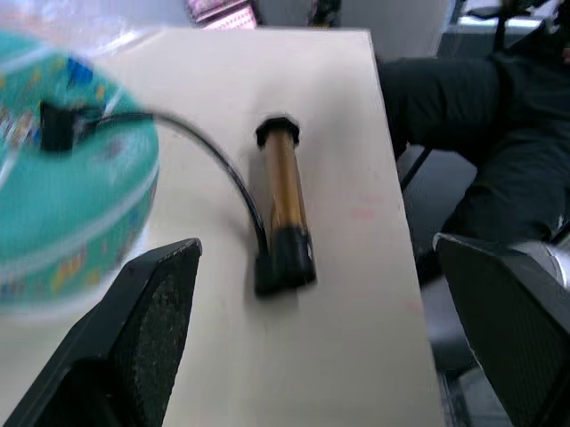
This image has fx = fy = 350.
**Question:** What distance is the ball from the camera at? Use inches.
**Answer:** 7.1 inches or so.

